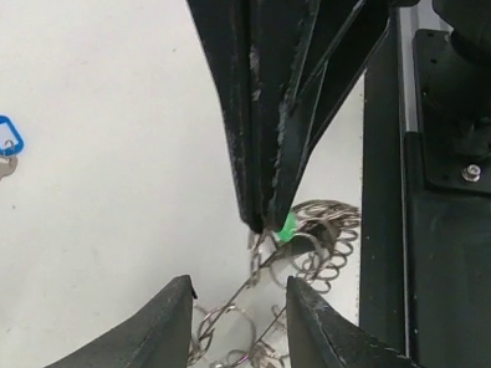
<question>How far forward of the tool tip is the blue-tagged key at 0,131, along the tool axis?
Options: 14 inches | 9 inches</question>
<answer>9 inches</answer>
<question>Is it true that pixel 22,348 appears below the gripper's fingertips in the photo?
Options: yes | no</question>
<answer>yes</answer>
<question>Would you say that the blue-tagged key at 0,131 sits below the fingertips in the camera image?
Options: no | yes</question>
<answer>no</answer>
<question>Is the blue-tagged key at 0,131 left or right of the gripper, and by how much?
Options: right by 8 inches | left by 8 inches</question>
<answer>left by 8 inches</answer>
